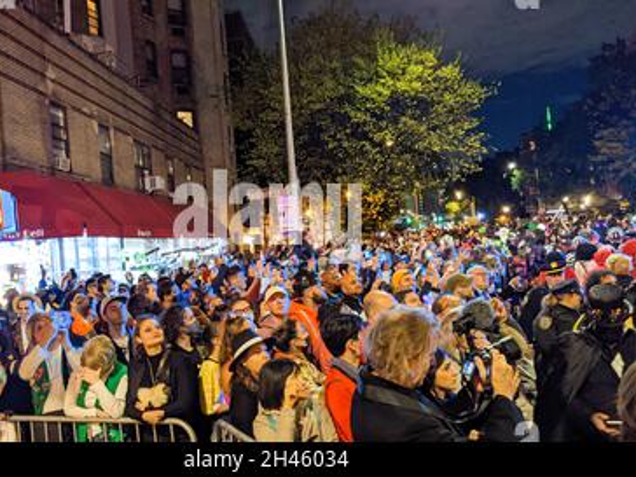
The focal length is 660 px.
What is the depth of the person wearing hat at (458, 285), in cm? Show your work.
Edge pixels: (441, 289), (475, 289)
Real span ≈ 33.5 cm
Apparent span = 475 - 441 = 34 px
Distance from the camera = focal length * real span / apparent span = 660 * 33.5 / 34 = 650.3 cm
